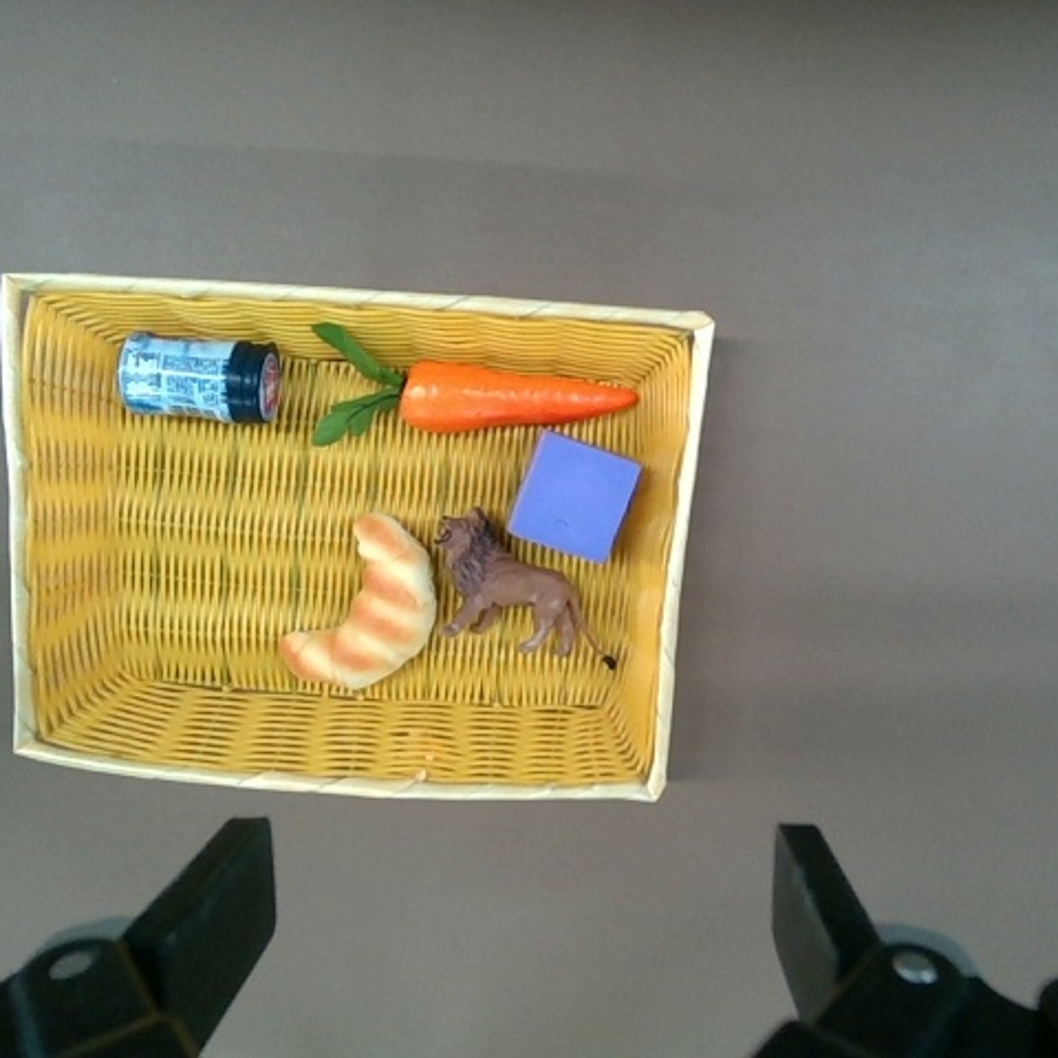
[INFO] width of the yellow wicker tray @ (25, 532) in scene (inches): 15
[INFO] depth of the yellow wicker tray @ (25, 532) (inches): 19
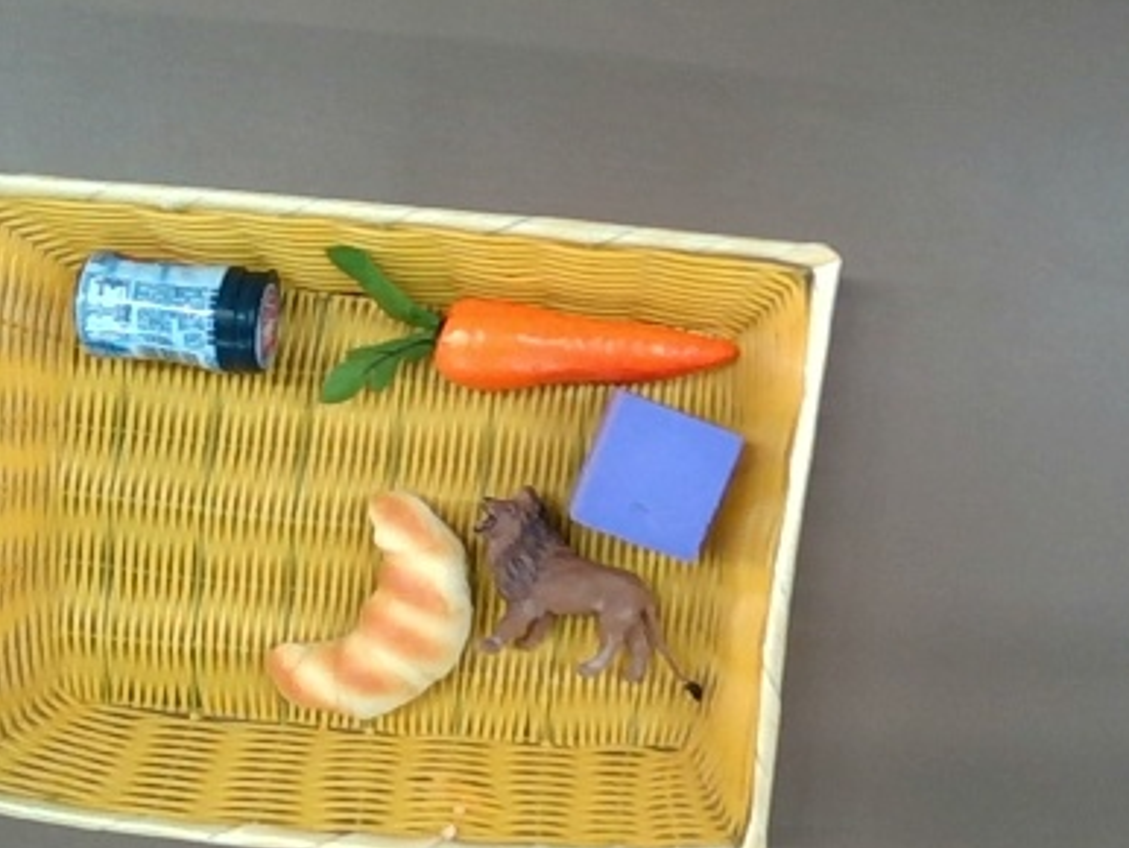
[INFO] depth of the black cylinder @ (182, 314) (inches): 20
